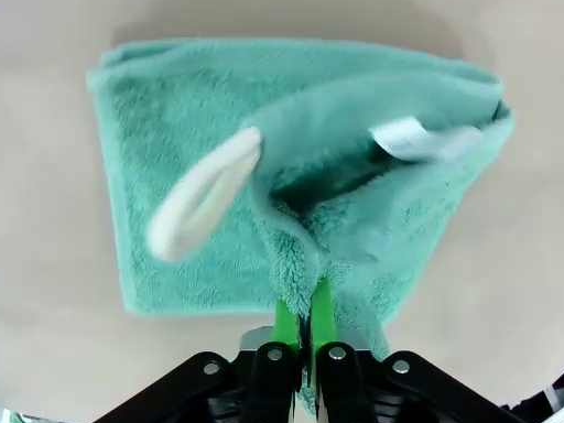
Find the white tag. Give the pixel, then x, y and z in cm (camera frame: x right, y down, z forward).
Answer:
[413,137], at (5.6, -3.2, 16.3)

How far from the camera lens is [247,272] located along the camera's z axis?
225 mm

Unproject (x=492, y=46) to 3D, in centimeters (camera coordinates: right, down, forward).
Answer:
(11.2, -8.7, 17.9)

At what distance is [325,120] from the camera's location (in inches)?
6.43

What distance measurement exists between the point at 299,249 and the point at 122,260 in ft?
0.424

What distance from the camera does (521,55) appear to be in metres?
0.183

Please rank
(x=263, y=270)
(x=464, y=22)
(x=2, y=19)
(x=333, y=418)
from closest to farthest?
(x=333, y=418) < (x=2, y=19) < (x=464, y=22) < (x=263, y=270)

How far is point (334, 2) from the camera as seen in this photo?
0.160 metres

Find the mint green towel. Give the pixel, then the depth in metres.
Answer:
(210, 121), 0.173 metres

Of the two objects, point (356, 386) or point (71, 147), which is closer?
point (356, 386)

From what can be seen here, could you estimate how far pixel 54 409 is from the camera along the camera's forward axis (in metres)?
0.357

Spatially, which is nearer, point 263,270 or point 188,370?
point 188,370

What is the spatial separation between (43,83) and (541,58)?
267 mm

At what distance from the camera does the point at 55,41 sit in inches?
5.94

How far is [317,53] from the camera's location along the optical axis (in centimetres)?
16.4

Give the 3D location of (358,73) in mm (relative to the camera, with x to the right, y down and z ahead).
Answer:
(34, -62, 171)

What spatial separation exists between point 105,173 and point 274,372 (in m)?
0.148

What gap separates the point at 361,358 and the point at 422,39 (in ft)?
0.493

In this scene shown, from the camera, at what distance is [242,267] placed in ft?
0.726
